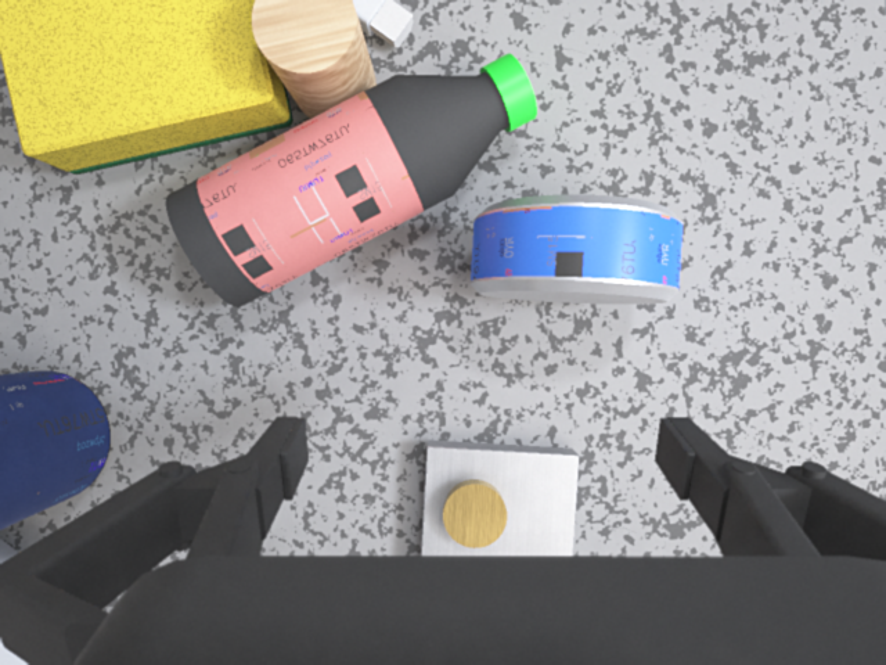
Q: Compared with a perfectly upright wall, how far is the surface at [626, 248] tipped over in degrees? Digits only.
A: 75
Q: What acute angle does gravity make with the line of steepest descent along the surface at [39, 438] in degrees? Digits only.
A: 0
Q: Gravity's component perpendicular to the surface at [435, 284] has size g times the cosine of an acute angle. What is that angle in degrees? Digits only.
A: 0
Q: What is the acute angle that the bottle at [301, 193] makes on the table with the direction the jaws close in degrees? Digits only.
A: 27
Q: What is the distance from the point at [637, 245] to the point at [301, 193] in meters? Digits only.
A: 0.13
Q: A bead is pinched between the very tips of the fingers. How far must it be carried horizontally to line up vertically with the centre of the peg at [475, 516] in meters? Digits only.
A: 0.06
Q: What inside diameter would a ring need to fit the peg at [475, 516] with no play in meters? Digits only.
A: 0.03
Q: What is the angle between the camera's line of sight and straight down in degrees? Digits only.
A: 1
